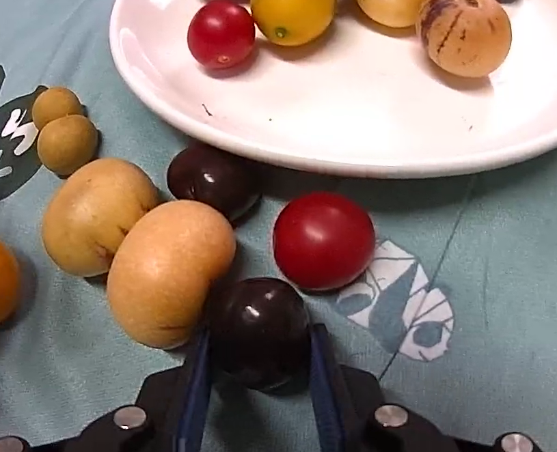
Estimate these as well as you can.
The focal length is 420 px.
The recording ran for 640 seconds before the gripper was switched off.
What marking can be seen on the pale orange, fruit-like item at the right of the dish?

It has dark purplish streaks on its skin.

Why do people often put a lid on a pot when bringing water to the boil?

A lid traps the heat, so the water boils sooner.

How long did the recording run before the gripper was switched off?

The recording ran for 640 seconds.

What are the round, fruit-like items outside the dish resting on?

They are resting on a blue-green cloth.

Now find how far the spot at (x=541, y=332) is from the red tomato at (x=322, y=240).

~3.2 inches

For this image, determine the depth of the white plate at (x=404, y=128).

6.0 inches from the camera.

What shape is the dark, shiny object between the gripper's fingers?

Round, like a ball

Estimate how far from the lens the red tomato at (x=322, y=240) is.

4.7 inches from the camera.

